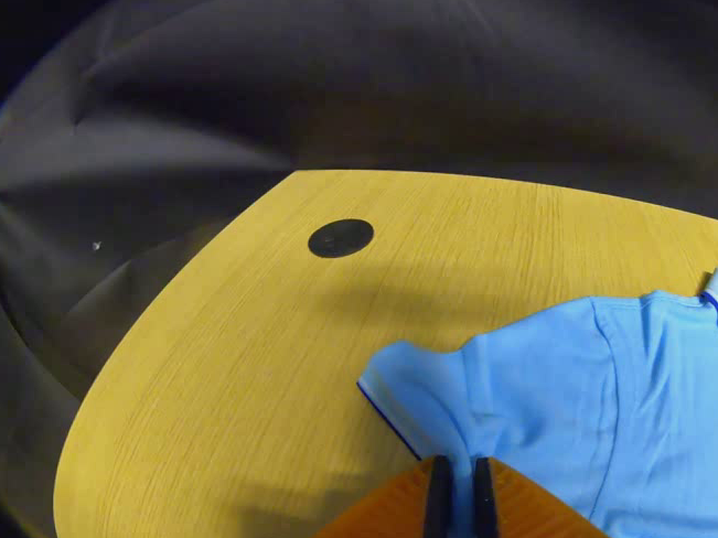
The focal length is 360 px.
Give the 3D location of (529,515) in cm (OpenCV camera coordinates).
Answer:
(4.6, 8.5, 7.2)

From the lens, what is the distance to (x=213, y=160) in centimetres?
35.1

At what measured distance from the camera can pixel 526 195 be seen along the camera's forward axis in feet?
0.952

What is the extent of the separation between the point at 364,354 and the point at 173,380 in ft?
0.435

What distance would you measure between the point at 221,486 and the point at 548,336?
0.672ft

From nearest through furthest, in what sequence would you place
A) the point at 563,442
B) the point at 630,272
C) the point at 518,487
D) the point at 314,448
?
1. the point at 518,487
2. the point at 563,442
3. the point at 314,448
4. the point at 630,272

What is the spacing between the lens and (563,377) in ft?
0.487

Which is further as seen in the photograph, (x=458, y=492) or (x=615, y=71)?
(x=615, y=71)

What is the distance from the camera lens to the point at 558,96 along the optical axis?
20.5cm

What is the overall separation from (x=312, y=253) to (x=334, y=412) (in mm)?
142

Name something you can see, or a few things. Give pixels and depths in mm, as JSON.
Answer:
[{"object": "desk", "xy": [225, 390], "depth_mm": 189}]

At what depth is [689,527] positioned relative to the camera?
0.195 feet

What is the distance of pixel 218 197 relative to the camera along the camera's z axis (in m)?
0.382

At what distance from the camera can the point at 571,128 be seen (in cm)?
22.2

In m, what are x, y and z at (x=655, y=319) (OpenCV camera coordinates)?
(0.176, 0.030, 0.155)

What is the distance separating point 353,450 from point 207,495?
92 millimetres

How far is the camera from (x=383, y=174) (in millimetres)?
357

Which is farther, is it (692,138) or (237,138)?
(237,138)
